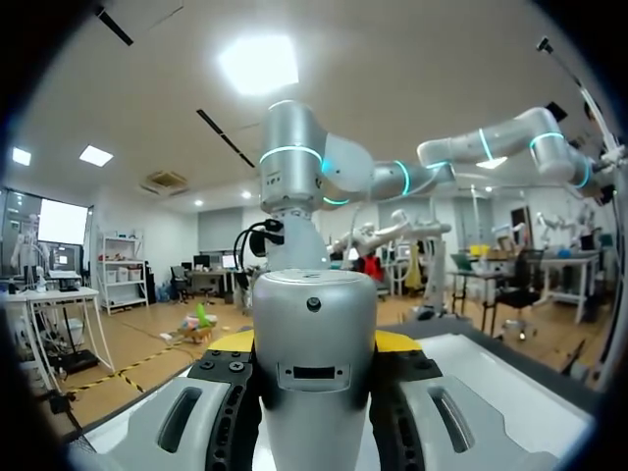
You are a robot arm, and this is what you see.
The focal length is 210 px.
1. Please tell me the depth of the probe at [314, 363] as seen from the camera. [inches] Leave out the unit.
2.6
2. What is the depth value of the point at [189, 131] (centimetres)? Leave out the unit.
203.9
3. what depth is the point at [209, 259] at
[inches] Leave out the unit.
186.8
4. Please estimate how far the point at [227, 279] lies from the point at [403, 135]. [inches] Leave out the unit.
184.9
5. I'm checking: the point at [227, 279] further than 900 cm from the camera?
no
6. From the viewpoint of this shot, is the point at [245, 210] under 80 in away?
no
